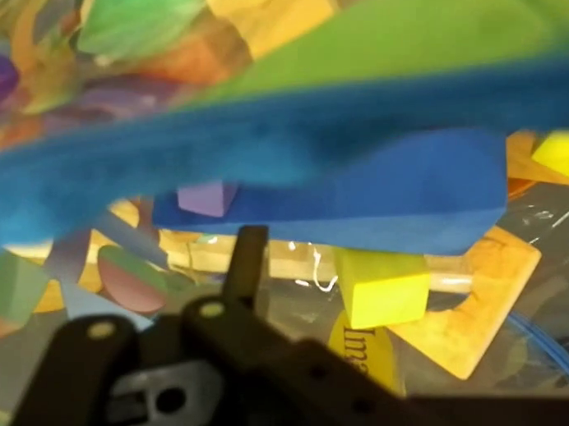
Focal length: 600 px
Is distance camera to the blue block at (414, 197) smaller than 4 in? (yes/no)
No.
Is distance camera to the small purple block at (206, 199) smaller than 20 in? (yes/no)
Yes.
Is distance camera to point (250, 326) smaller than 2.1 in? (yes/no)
No.
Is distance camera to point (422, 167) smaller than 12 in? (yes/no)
Yes.
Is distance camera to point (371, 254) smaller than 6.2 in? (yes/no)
No.
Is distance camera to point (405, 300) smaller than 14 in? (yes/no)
Yes.
